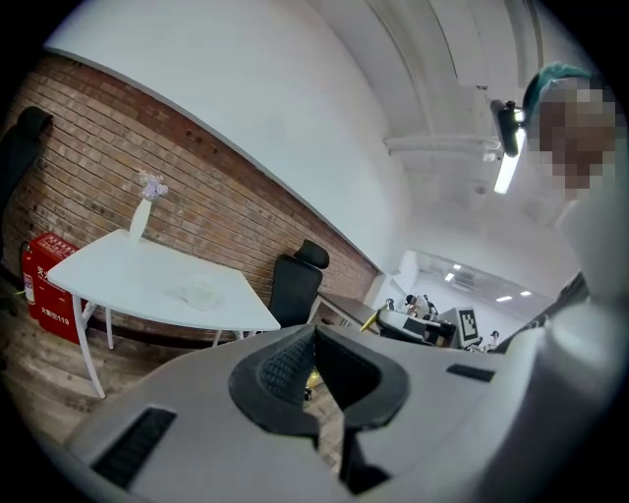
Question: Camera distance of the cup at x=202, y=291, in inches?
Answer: 17.7 in

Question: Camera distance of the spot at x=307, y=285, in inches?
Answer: 50.2 in

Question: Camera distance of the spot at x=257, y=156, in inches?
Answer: 29.5 in

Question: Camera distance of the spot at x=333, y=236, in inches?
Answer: 64.1 in

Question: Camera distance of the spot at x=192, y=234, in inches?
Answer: 29.1 in

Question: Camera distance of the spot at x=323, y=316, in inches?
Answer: 77.2 in

